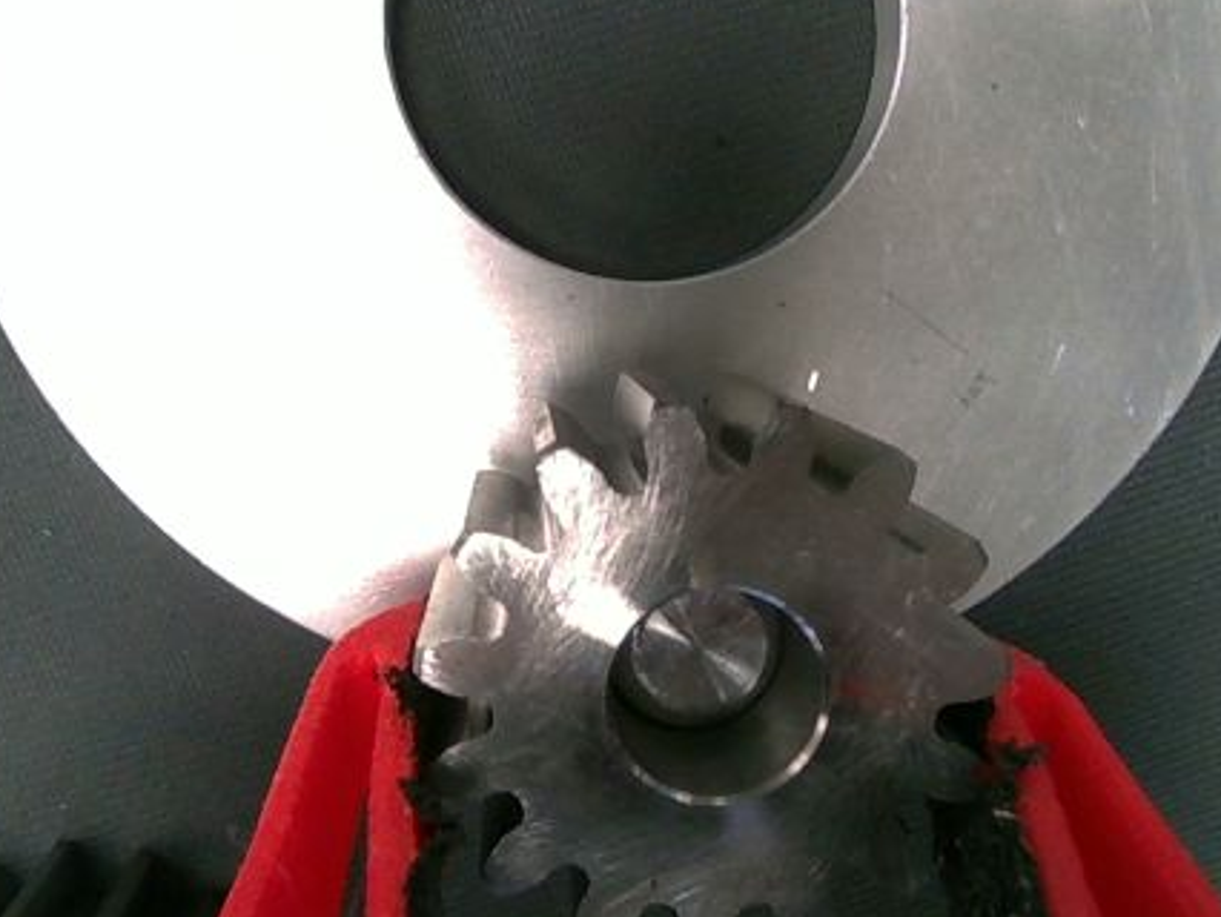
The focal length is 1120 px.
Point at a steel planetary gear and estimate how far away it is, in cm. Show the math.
Position in the image: (700, 634)
Edge pixels: (435, 595), (968, 772)
Apparent size = √((968 - 435)² + (772 - 595)²) = 562 px
Real size ≈ 3.9 cm
Depth = focal length · real size / apparent size = 1120 · 3.9 / 562 = 7.8 cm
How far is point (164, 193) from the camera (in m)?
0.103
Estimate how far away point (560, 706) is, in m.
0.076
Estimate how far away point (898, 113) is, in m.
0.110
